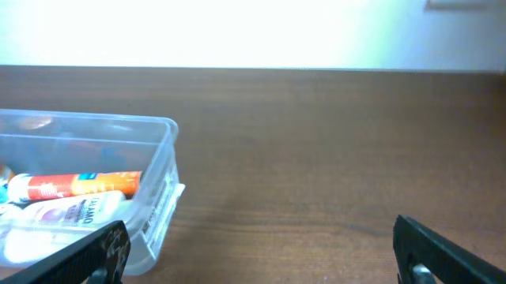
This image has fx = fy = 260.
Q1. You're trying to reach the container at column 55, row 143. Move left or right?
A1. Hmm, left.

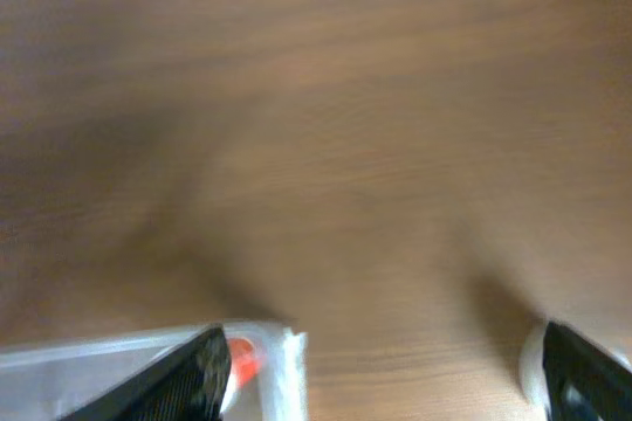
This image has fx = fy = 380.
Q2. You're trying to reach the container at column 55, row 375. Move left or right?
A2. Hmm, left.

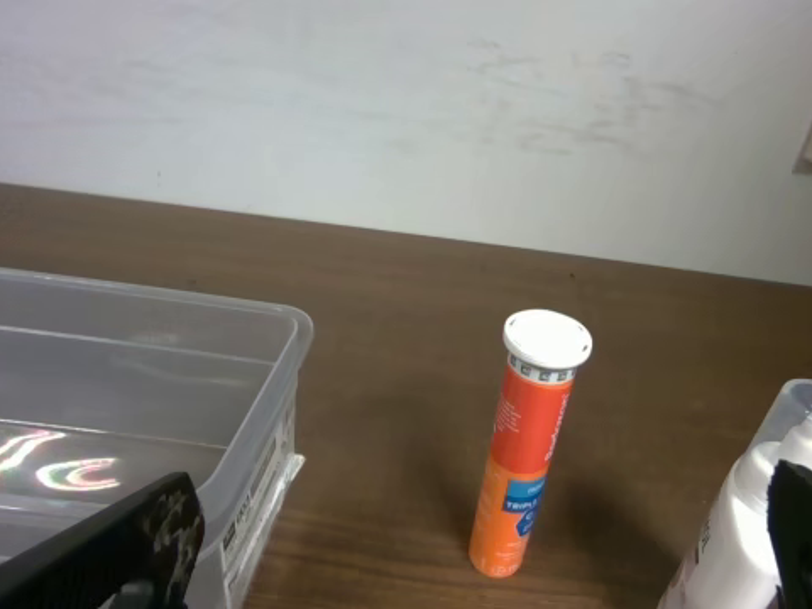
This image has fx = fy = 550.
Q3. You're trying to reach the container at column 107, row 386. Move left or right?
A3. Hmm, left.

